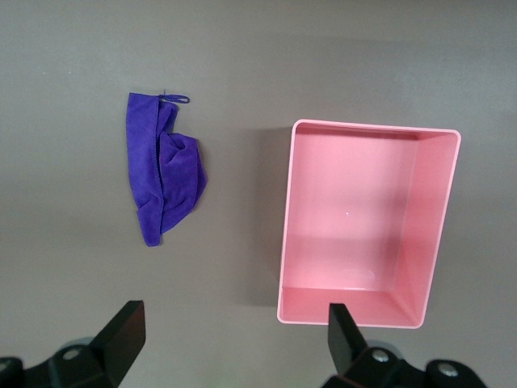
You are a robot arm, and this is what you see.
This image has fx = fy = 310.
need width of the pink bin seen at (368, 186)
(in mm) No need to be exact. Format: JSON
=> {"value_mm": 246}
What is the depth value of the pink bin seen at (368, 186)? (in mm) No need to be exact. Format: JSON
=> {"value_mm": 549}
